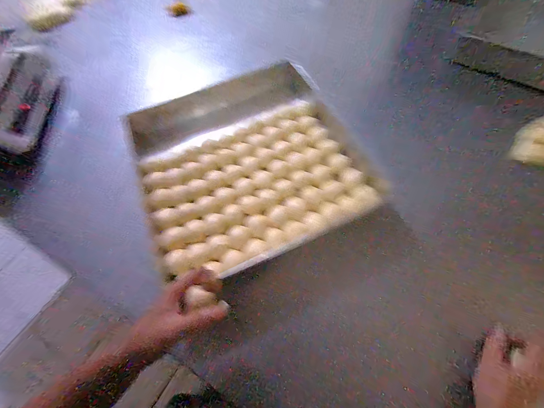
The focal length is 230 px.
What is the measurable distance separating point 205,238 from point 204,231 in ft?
0.05

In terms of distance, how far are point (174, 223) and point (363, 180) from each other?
0.37 metres

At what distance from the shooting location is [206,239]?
41.6cm

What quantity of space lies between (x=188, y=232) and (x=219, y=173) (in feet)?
0.44

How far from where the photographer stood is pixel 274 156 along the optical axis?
482 millimetres

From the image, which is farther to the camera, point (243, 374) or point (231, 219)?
point (231, 219)

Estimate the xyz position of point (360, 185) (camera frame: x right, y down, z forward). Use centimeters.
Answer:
(16.9, -3.5, 43.9)

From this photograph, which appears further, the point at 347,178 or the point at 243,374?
the point at 347,178

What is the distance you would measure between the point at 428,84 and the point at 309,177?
0.32 metres

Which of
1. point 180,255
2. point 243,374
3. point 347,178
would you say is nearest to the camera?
point 243,374

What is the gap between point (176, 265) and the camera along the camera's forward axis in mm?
392

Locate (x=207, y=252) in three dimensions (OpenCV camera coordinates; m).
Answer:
(-0.115, 0.087, 0.408)

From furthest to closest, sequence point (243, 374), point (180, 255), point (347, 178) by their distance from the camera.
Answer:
1. point (347, 178)
2. point (180, 255)
3. point (243, 374)

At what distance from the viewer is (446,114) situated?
1.533 feet

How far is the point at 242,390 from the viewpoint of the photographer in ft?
0.88

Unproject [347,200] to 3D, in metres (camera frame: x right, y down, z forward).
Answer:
(0.142, -0.007, 0.430)

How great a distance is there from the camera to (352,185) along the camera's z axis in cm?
44.3

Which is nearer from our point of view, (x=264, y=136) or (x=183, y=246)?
(x=183, y=246)

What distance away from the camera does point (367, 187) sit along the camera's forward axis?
17.08 inches

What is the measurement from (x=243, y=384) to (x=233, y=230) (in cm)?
22.7

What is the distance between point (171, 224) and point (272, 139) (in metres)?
0.27

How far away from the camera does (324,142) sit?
495 mm

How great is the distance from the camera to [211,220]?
42.8cm
